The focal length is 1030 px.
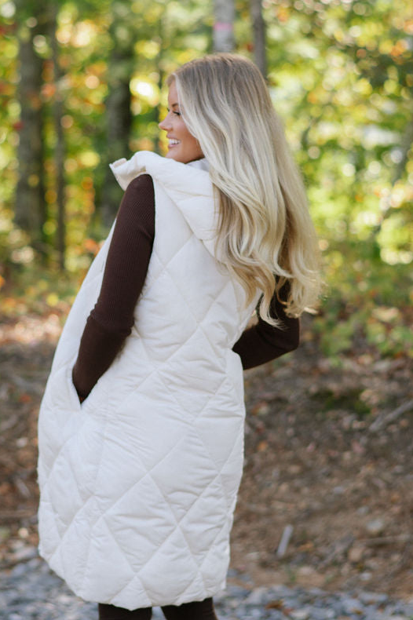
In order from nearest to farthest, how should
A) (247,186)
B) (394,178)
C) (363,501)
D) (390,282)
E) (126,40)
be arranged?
(247,186) < (363,501) < (390,282) < (126,40) < (394,178)

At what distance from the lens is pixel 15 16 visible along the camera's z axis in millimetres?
12331

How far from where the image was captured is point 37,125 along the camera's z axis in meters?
13.8

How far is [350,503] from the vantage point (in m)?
5.85

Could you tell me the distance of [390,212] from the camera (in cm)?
1001

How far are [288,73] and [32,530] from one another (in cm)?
1129

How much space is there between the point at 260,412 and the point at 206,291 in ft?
13.6

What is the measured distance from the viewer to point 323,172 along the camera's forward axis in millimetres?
19078

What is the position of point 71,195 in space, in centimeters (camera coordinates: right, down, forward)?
(-291, -247, 2185)

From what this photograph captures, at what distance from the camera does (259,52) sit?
873 cm

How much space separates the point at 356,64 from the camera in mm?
8897

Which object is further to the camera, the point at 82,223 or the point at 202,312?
the point at 82,223

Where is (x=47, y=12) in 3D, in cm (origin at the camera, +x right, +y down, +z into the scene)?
(-214, -402, 1368)

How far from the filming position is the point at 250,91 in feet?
8.89

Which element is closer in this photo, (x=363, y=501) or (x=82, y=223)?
(x=363, y=501)

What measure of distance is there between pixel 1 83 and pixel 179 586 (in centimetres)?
1382

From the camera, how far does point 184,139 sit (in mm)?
2786

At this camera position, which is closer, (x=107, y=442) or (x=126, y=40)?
(x=107, y=442)

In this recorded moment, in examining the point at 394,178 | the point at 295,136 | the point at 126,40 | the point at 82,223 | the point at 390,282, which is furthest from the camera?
the point at 82,223

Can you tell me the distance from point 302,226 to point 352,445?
3685 mm

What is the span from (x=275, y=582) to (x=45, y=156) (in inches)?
532

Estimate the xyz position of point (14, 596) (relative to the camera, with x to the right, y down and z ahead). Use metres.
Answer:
(-0.95, 1.41, 5.05)

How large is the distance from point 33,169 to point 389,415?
342 inches
